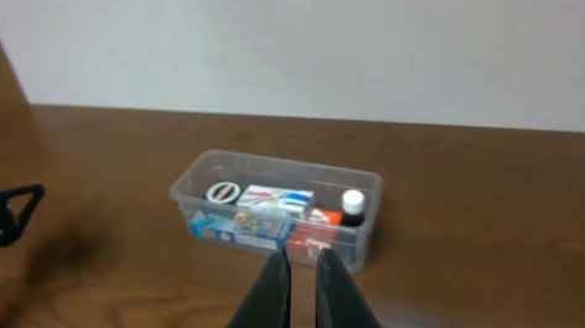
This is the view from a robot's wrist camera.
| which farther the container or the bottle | the container |
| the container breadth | 6.1 inches |
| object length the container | 12.5 inches |
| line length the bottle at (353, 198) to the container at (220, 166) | 10.5 inches |
